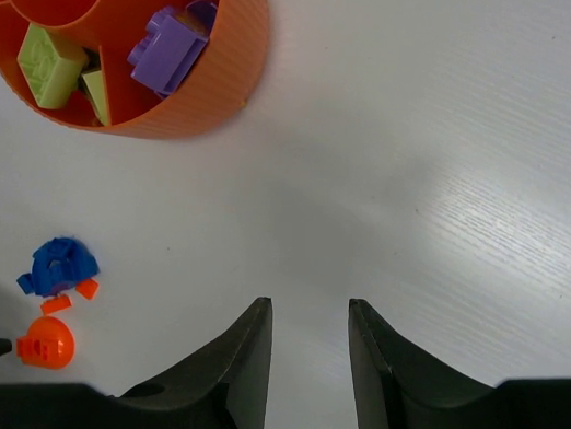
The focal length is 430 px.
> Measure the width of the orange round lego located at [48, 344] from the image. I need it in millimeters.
I'd put it at 47mm.
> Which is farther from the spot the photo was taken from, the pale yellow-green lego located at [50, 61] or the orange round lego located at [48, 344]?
The orange round lego is the more distant one.
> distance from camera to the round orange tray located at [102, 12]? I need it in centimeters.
19.8cm.
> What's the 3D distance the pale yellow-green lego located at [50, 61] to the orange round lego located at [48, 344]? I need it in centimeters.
I get 23.2cm.
